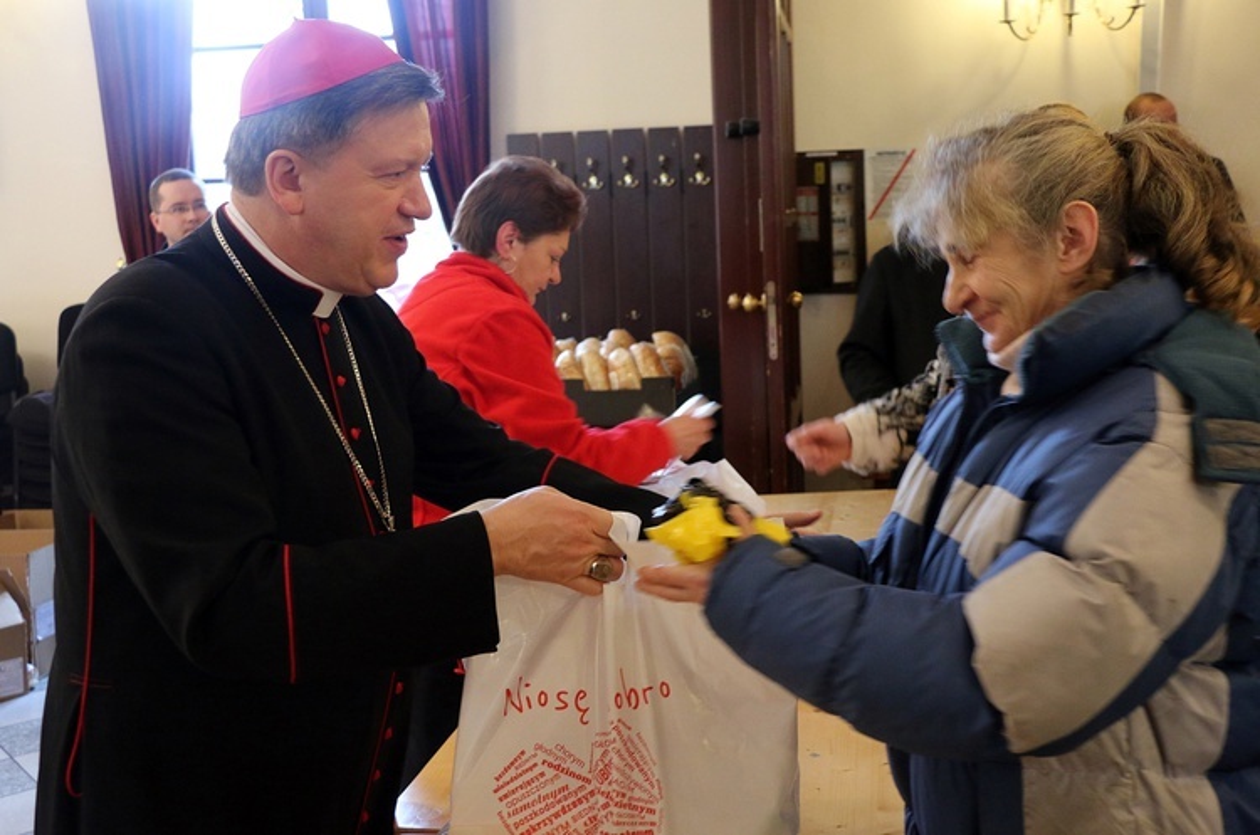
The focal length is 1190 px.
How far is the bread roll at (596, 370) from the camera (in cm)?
479.9
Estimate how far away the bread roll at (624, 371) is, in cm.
481.2
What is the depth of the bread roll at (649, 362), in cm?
499.6
